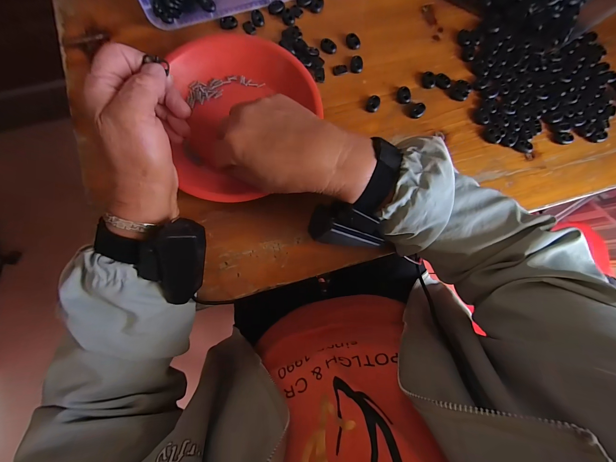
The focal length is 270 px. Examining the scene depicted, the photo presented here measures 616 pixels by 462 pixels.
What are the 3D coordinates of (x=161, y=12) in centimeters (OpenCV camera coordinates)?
(-17.1, -25.5, 31.4)

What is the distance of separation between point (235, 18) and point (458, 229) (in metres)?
0.362

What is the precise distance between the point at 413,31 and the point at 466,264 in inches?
12.48

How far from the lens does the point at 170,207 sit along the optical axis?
234 mm

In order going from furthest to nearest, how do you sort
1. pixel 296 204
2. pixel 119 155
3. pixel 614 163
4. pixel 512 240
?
pixel 614 163 > pixel 296 204 > pixel 512 240 > pixel 119 155

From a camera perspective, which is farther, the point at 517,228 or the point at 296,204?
the point at 296,204

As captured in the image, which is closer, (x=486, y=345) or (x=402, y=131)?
(x=486, y=345)

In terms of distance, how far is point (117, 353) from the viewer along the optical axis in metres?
0.220

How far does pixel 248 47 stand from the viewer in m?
0.315

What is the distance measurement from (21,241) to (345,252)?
1.472 meters

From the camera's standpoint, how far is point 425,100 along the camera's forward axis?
1.109ft

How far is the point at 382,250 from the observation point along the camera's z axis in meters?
0.310

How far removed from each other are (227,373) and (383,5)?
52.0cm

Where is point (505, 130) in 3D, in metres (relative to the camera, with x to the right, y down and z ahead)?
(0.248, -0.127, 0.338)

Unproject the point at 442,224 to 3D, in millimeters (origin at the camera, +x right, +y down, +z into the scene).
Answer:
(116, -6, 231)

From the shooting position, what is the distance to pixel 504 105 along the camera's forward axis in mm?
343

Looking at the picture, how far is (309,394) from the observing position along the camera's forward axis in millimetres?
226

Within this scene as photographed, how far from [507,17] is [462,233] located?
33.3 cm

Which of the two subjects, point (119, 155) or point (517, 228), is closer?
point (119, 155)

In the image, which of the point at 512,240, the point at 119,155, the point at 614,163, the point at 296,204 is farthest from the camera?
the point at 614,163

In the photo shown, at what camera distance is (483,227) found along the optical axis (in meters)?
0.237

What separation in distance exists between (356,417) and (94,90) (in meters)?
0.285

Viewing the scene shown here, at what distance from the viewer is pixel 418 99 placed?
33.8 centimetres
